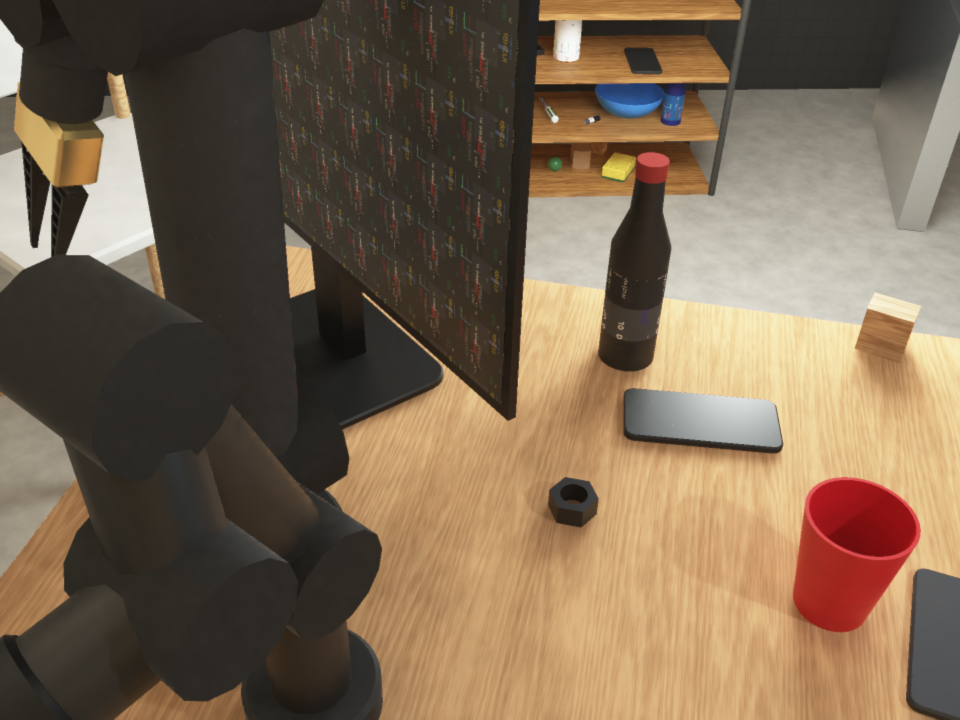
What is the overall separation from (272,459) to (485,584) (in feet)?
1.080

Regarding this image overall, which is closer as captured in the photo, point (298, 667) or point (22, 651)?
point (22, 651)

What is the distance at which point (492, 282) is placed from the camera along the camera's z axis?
0.720 m

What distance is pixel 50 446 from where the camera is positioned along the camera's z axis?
184.5 cm

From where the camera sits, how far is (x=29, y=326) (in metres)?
0.419

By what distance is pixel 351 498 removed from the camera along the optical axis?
2.933ft

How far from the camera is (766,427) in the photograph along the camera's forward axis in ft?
3.178

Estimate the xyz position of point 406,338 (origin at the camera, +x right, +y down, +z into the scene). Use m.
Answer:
(-0.079, -0.023, 1.067)

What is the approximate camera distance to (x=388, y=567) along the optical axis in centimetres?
83.2

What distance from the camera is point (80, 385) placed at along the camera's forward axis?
399 mm

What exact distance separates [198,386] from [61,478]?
4.915ft

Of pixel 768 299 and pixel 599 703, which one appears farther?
pixel 768 299

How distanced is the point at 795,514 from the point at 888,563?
0.169 metres

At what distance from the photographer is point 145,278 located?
7.512 ft

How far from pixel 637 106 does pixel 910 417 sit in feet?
5.603

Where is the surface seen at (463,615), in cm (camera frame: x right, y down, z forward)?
(-1.3, 20.6, 79.5)

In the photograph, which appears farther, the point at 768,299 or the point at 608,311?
the point at 768,299
